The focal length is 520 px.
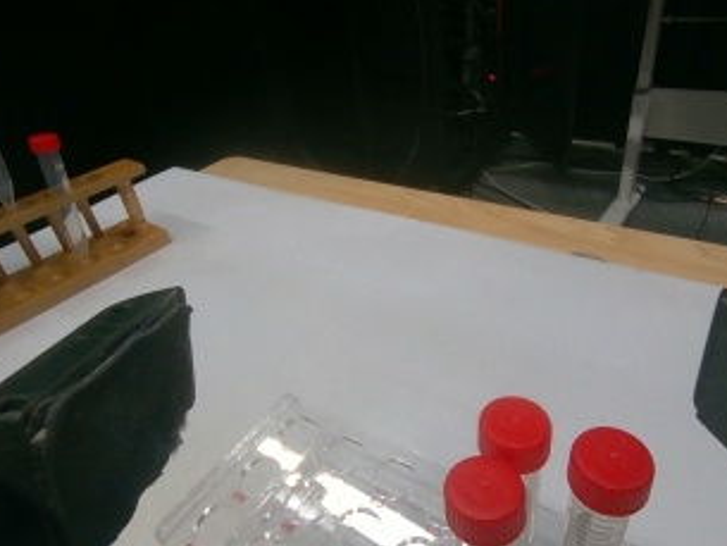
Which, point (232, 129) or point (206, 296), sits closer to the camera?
point (206, 296)

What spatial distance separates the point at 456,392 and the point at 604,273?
172 mm

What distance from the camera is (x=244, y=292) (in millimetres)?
447

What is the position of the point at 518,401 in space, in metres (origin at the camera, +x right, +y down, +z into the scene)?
(0.046, 0.038, 0.150)

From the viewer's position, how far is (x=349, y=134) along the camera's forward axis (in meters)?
1.765

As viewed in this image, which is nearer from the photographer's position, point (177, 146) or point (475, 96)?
point (177, 146)

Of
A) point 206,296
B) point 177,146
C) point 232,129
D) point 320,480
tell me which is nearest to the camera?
point 320,480

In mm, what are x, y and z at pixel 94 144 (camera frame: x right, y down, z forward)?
(-669, -321, 1322)

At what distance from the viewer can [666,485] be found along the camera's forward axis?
0.250m

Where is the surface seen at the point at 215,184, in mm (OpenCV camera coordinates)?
(-183, -110, 654)

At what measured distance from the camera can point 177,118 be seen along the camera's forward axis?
148.7 cm

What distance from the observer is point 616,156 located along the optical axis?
202.8cm

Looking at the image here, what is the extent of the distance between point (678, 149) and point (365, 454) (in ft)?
7.084

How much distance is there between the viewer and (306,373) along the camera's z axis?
35.4 centimetres

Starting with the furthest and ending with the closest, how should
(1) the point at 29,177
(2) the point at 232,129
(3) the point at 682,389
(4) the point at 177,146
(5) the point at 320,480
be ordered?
(2) the point at 232,129 > (4) the point at 177,146 > (1) the point at 29,177 > (3) the point at 682,389 > (5) the point at 320,480

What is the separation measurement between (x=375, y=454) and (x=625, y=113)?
2.145m

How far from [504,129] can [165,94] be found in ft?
4.325

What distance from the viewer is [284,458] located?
212mm

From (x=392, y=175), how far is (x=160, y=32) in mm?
803

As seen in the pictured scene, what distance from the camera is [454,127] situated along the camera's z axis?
181.7 centimetres

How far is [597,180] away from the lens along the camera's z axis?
1.885m

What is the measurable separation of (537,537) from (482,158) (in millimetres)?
1987
